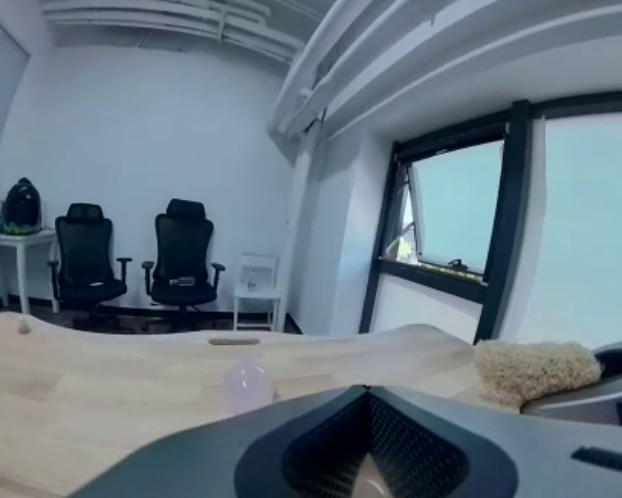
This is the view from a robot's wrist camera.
- Figure out whether point x=210, y=335 or point x=366, y=326 is nearer the camera.
- point x=210, y=335
- How far back from point x=532, y=236 is point x=347, y=121 along the optical axis? Round it.
- 1.2 m
- What's the depth to point x=326, y=194? Round it.
- 2.0 m
- Find the depth of point x=462, y=265. Round it.
- 1.2 m
- How far is point x=326, y=194 away from point x=347, y=121? Round it.
- 0.7 m
- Give me the direct distance from point x=462, y=265 to point x=532, y=236. Round it.
- 0.5 m
- Estimate the true distance between point x=366, y=326 and point x=168, y=257. Round it.
- 1.8 m
- Can you tell how far point x=168, y=257 is from the camera? Round it.
- 2.0 m
